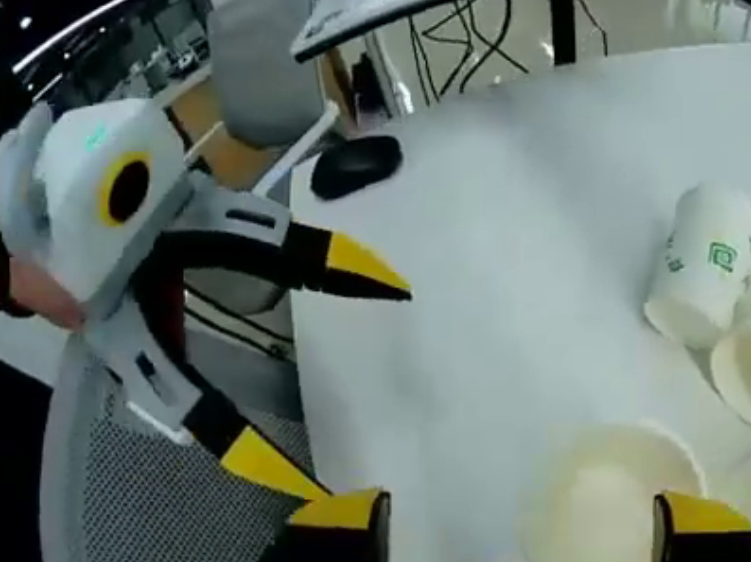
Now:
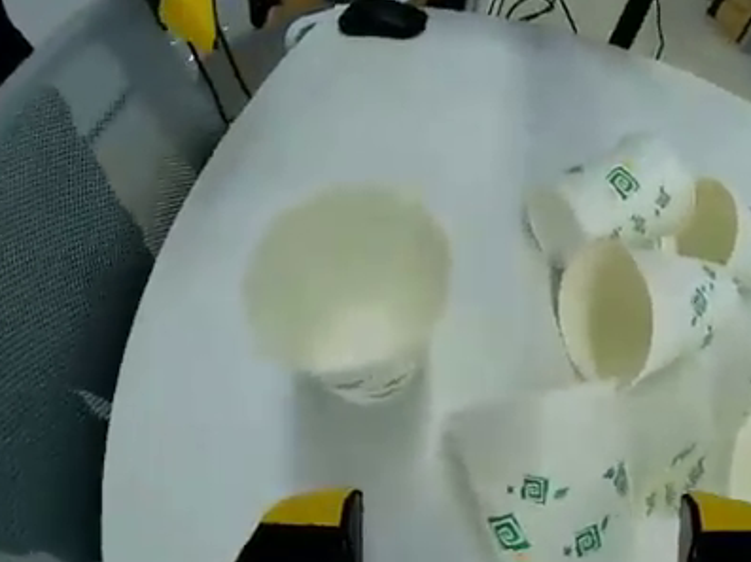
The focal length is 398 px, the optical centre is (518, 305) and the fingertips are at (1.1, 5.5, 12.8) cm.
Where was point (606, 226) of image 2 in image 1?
[727, 303]
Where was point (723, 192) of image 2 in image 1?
out of view
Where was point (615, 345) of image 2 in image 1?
out of view
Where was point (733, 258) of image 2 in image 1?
out of view
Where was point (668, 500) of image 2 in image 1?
out of view
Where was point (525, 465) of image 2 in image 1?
out of view
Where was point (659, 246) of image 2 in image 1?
out of view
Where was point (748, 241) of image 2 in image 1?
out of view
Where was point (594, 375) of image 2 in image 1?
out of view
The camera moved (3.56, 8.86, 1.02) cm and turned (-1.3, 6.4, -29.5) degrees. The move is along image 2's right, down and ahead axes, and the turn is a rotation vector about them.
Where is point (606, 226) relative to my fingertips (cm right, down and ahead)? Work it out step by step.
Match in image 1: (727, 303)
Lens distortion: too large to triangulate
Depth ~ 20.3 cm
Right of the camera ~ 4.6 cm
Down from the camera ~ -4.2 cm
Offset = (right, down, depth) - fingertips = (4.6, -4.2, 20.3) - (1.1, 5.5, 12.8) = (3.5, -9.7, 7.5) cm
Between the fingers? no
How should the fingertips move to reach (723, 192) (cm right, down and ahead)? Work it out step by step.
Match in image 1: out of view, so can't triangulate
Depth ~ 21.5 cm
Right of the camera ~ 12.7 cm
Down from the camera ~ -7.0 cm
Offset = (right, down, depth) - fingertips = (12.7, -7.0, 21.5) - (1.1, 5.5, 12.8) = (11.6, -12.5, 8.7) cm
Between the fingers? no
